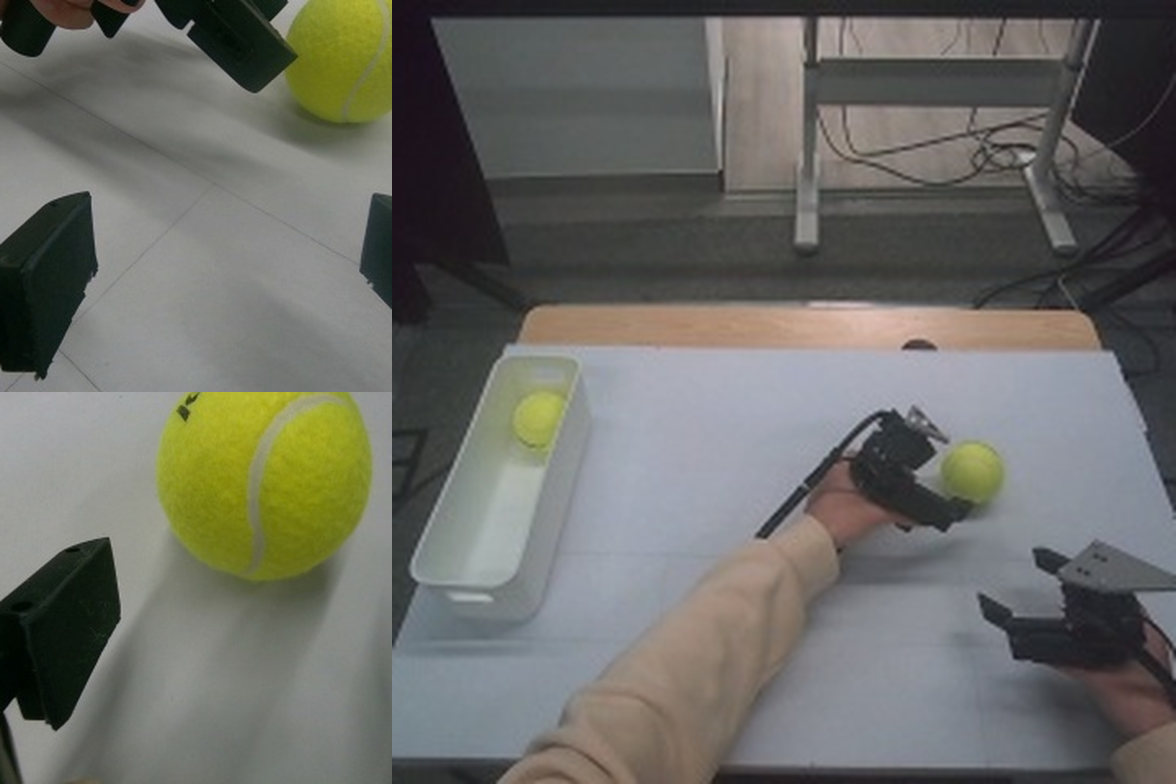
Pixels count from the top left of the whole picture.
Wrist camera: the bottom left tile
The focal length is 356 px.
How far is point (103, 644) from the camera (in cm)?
9.4
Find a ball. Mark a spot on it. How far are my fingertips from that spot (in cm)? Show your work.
Where the fingertips would meet: pixel (255, 572), depth ~ 10.8 cm
Ball: pixel (265, 482), depth ~ 8.5 cm
Forward = object depth - fingertip depth = 8.5 - 10.8 = -2.3 cm
Right of the fingertips ~ 0.1 cm
Down from the fingertips ~ -2.1 cm
Straight-line distance = sqrt(forward**2 + right**2 + down**2) = sqrt((-2.3)**2 + 0.1**2 + (-2.1)**2) = 3.1 cm
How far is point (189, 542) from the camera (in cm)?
10.5
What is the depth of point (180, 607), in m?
0.13
